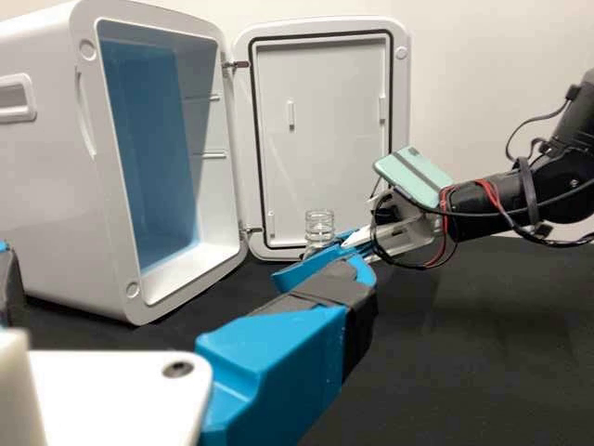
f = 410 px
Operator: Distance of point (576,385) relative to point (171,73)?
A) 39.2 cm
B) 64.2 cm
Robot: B) 64.2 cm
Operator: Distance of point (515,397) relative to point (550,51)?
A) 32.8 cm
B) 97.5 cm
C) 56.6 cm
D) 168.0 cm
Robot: C) 56.6 cm
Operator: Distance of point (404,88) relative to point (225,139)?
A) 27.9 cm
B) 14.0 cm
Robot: A) 27.9 cm
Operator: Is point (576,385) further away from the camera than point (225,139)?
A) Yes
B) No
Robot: B) No
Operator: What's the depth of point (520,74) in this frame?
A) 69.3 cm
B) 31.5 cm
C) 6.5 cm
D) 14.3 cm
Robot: A) 69.3 cm
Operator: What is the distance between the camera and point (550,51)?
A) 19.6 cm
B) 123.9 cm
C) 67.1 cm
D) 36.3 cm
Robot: C) 67.1 cm
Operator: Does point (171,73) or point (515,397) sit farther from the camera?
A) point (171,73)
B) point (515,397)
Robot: A) point (171,73)
